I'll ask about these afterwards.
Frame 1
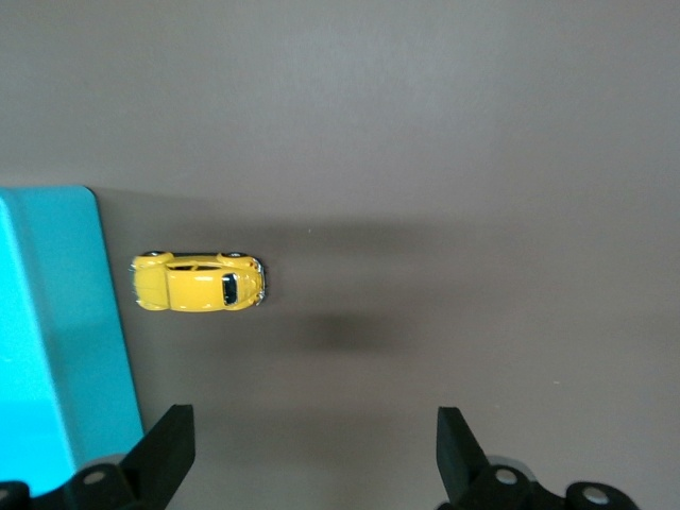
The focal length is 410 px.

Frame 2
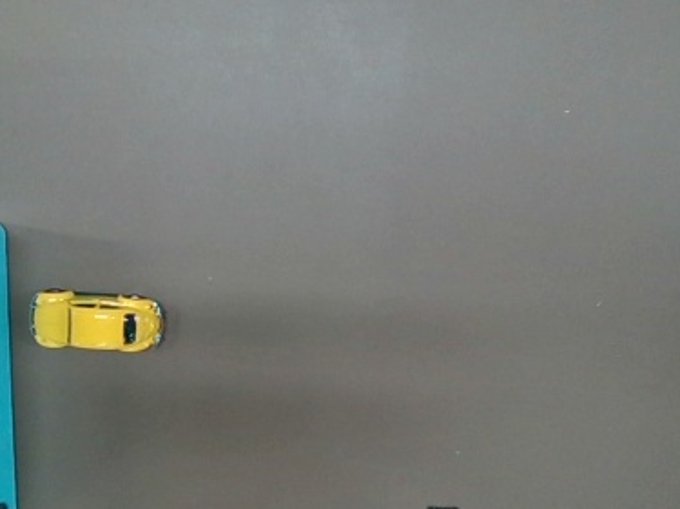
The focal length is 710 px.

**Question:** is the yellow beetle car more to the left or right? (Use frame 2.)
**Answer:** left

